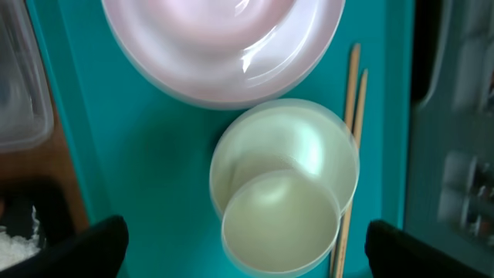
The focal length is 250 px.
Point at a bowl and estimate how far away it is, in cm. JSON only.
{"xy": [289, 135], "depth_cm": 21.0}
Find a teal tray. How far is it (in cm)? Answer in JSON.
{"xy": [143, 137], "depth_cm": 22.9}
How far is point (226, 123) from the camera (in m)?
0.231
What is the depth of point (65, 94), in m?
0.207
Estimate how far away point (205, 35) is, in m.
0.203
